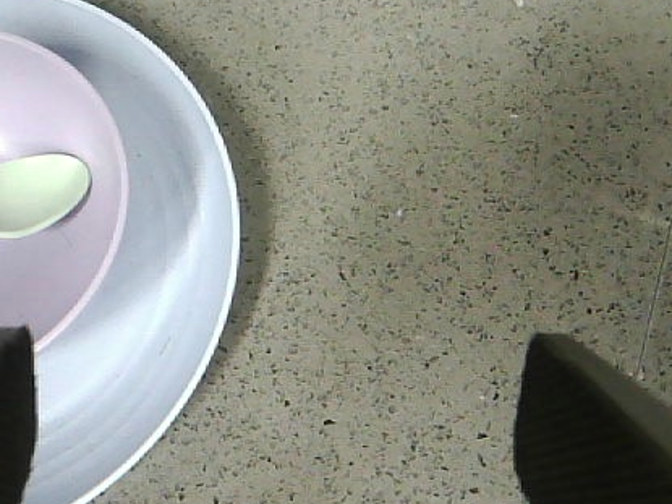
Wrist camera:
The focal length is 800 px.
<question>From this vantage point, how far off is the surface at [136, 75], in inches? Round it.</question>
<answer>13 inches</answer>
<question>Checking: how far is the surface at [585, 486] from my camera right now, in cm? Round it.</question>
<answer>10 centimetres</answer>
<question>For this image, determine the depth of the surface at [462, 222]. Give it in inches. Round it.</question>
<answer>14 inches</answer>
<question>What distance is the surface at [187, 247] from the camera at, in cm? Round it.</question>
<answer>32 centimetres</answer>
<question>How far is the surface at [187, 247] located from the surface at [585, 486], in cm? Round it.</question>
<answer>24 centimetres</answer>
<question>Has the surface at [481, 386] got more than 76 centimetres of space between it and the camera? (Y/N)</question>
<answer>N</answer>
